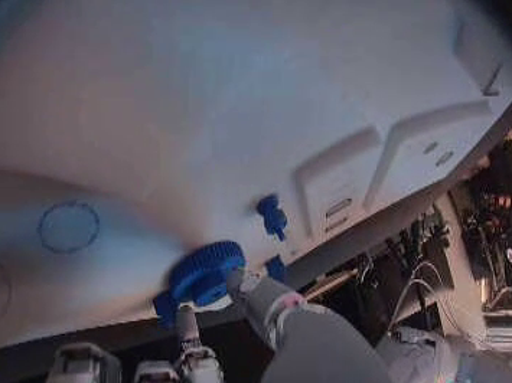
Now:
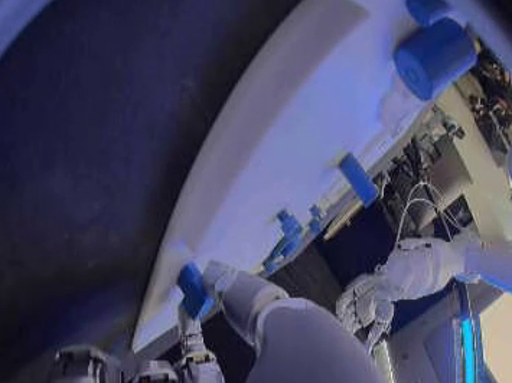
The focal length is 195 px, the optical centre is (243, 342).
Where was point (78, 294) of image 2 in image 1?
moved
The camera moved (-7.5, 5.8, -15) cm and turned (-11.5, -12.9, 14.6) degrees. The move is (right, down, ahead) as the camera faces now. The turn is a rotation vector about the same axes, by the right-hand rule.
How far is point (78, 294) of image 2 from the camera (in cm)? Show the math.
Same point in image 1: it moved, so can't triangulate
Depth ≈ 6.9 cm
